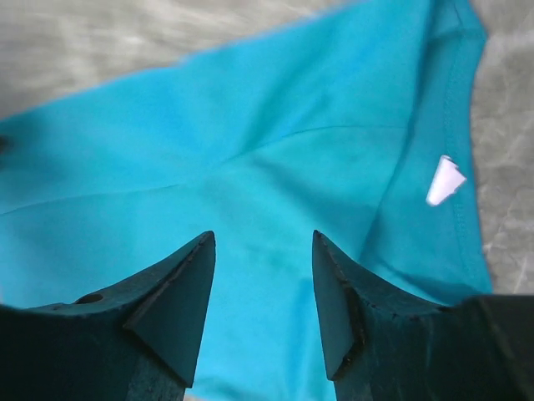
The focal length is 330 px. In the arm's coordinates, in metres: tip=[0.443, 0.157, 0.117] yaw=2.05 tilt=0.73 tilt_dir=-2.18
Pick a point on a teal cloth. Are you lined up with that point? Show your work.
Teal cloth: at (315, 124)
Spot straight below the gripper: (322, 191)
Offset right in the image ≈ -0.006 m
Offset up in the image ≈ 0.048 m
Image right, in the arm's axes = (cos(yaw), sin(yaw)) = (cos(2.05), sin(2.05)) = (-0.461, 0.887)
Image up, in the arm's axes = (-sin(yaw), cos(yaw)) = (-0.887, -0.461)
Move = offset right × image right + offset up × image up = -0.006 × (-0.461, 0.887) + 0.048 × (-0.887, -0.461) = (-0.040, -0.027) m
Goal = tip + move = (0.443, 0.157) + (-0.040, -0.027) = (0.403, 0.130) m
Length of the move = √((-0.040)² + (-0.027)²) = 0.048 m
Lined up (within 0.02 m)? 0.048 ≥ 0.02, so no
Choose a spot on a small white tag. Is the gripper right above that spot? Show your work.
Small white tag: at (447, 180)
Spot straight below the gripper: (322, 191)
Offset right in the image ≈ 0.081 m
Offset up in the image ≈ 0.015 m
Image right, in the arm's axes = (cos(yaw), sin(yaw)) = (cos(2.05), sin(2.05)) = (-0.461, 0.887)
Image up, in the arm's axes = (-sin(yaw), cos(yaw)) = (-0.887, -0.461)
Move = offset right × image right + offset up × image up = 0.081 × (-0.461, 0.887) + 0.015 × (-0.887, -0.461) = (-0.051, 0.065) m
Goal = tip + move = (0.443, 0.157) + (-0.051, 0.065) = (0.392, 0.222) m
Length of the move = √((-0.051)² + 0.065²) = 0.083 m
Lined up (within 0.02 m)? 0.083 ≥ 0.02, so no
